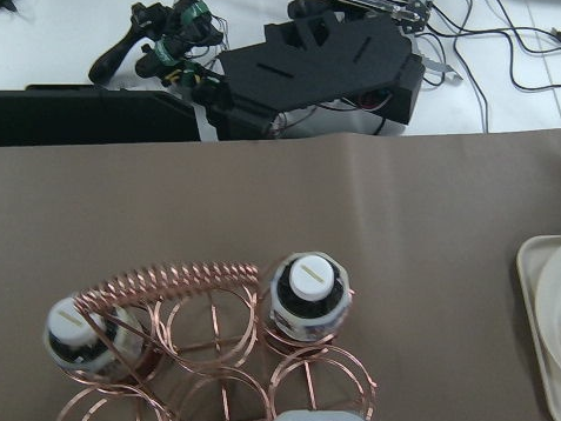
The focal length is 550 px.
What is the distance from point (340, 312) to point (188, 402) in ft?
0.752

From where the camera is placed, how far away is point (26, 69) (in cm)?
86.8

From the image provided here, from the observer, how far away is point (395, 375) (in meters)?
0.566

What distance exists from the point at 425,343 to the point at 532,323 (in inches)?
4.74

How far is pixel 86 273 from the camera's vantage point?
0.611 m

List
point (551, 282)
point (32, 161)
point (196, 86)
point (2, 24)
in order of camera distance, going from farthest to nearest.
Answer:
point (2, 24) > point (196, 86) > point (32, 161) > point (551, 282)

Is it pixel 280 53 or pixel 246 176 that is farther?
pixel 280 53

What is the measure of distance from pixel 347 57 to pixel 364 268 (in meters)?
0.281

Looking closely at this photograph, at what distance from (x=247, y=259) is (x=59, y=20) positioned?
573mm

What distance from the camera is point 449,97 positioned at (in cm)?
85.1

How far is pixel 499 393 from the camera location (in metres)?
0.559

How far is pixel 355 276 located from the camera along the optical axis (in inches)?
24.13

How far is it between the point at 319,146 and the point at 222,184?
13.0 centimetres

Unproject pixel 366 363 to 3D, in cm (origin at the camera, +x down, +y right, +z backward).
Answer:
(16.2, 9.0, -57.2)

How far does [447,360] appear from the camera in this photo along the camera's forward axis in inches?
22.58

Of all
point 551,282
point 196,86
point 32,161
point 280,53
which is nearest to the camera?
point 551,282

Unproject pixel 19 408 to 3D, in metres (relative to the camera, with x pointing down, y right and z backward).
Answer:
(0.199, -0.262, -0.547)

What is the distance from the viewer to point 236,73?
701mm

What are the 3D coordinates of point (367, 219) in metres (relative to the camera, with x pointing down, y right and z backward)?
(0.011, 0.103, -0.644)

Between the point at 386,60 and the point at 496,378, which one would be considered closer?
the point at 496,378

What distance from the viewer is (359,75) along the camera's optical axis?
697 millimetres

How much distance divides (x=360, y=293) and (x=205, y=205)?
0.684 ft

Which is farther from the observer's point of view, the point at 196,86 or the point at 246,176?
the point at 196,86
